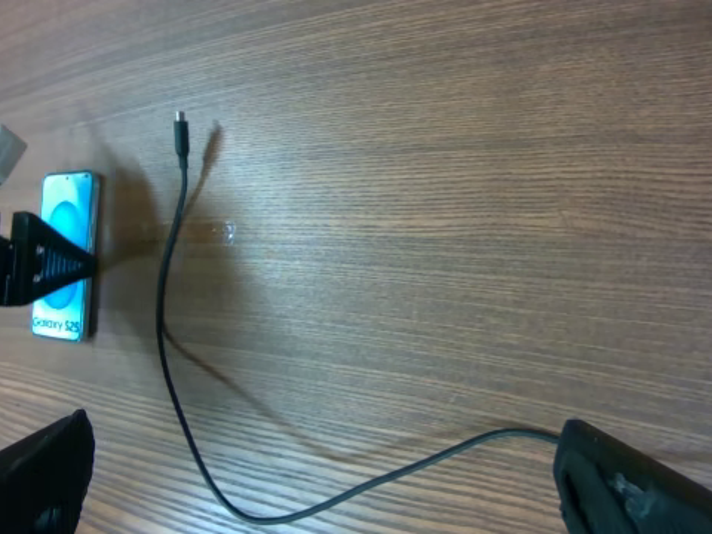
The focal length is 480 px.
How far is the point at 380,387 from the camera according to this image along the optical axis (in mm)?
297

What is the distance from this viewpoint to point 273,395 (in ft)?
1.06

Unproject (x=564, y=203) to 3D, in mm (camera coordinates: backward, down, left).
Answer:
(-265, -34, -111)

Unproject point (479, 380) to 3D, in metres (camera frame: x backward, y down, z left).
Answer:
(-0.276, 0.064, -0.069)

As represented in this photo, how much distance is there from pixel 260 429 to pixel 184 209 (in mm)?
172

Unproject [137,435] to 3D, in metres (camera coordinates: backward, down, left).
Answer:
(-0.367, 0.133, 0.172)

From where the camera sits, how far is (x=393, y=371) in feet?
0.97

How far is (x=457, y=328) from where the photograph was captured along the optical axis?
28.2cm

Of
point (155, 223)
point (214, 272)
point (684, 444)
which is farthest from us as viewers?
point (155, 223)

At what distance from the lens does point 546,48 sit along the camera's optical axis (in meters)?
0.27

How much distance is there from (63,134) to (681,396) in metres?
0.49

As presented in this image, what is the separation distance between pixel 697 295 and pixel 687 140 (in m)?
0.08

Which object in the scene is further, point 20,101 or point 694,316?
point 20,101

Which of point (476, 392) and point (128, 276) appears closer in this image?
point (476, 392)

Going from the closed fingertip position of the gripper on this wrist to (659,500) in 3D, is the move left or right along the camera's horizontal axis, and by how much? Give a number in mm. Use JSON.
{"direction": "right", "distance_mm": 49}

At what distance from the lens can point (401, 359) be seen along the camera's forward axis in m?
0.29

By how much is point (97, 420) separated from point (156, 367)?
0.264ft

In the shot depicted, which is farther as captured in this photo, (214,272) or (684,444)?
(214,272)

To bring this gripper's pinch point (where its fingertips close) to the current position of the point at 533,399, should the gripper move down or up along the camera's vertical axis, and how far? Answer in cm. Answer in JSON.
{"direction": "down", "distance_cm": 3.7}

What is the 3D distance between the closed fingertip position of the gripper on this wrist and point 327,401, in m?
0.22

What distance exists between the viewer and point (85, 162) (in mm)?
405

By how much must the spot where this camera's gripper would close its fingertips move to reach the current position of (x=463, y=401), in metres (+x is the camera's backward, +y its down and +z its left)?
(-0.184, 0.042, -0.067)

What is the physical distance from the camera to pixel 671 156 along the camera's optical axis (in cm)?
24.8

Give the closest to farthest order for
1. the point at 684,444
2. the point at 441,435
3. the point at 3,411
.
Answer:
the point at 684,444 < the point at 441,435 < the point at 3,411

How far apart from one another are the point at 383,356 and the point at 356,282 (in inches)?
1.92

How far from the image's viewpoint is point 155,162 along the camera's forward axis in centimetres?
37.4
